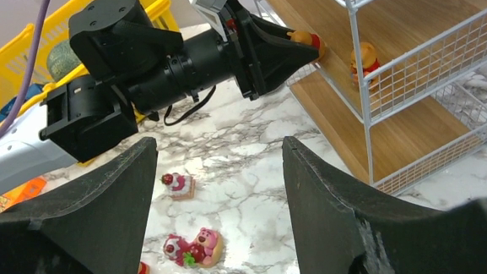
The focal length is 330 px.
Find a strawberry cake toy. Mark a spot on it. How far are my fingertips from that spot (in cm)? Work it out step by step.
Where the fingertips would meet: pixel (218, 144), depth ≈ 14.9 cm
Strawberry cake toy: pixel (181, 185), depth ≈ 63.5 cm
Forward = object depth − fingertip depth = 63.5 − 14.9 = 48.6 cm
Right of the fingertips ≈ -9.0 cm
Down from the fingertips ≈ 14.3 cm
Straight-line distance = √(forward² + right² + down²) = √(48.6² + (-9.0)² + 14.3²) = 51.5 cm
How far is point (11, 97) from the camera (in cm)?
79.3
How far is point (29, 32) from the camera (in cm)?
83.5
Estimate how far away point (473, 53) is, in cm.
32.6
